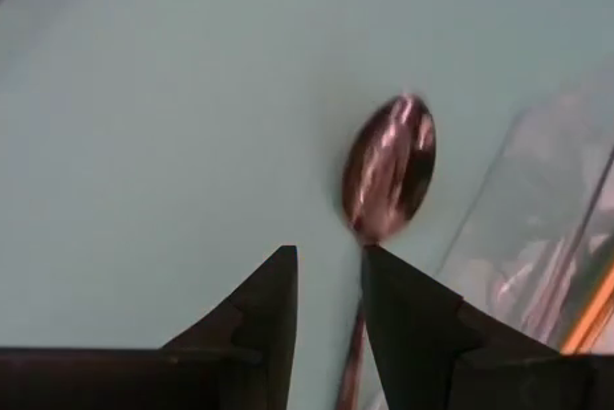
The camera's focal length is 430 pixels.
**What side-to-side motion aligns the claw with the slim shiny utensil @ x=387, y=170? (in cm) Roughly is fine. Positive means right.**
+4

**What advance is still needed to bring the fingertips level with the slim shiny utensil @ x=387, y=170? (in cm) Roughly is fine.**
9

